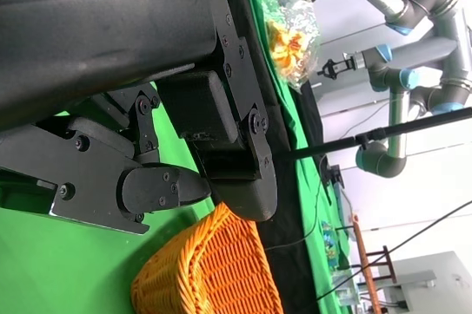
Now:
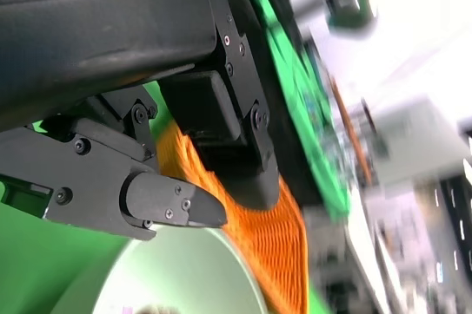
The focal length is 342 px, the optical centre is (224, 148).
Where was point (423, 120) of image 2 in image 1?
[449, 280]
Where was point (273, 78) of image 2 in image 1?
[295, 202]
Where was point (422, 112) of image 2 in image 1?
[448, 271]
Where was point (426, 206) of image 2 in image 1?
out of view
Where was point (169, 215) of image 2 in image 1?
moved
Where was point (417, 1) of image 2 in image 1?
[447, 157]
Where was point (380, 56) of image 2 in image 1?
[406, 202]
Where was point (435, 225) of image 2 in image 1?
out of view
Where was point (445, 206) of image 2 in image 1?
out of view
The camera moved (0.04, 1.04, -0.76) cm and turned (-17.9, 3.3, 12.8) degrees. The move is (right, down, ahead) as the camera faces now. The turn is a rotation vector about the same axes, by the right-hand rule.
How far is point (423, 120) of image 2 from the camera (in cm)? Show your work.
Same point in image 1: (449, 280)
Lens distortion: small
Corrected for the turn = (449, 280) rotated by (17.9, -3.3, -12.8) degrees = (423, 120)
Shift in x = 423 - 423 = 0 px, too small to triangulate
Depth ≈ 154.0 cm
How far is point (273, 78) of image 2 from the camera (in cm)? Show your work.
Same point in image 1: (295, 202)
Lens distortion: small
Corrected for the turn = (295, 202) rotated by (17.9, -3.3, -12.8) degrees = (273, 80)
Shift in y = 80 - 78 = 2 px, too small to triangulate
Depth ≈ 90.8 cm
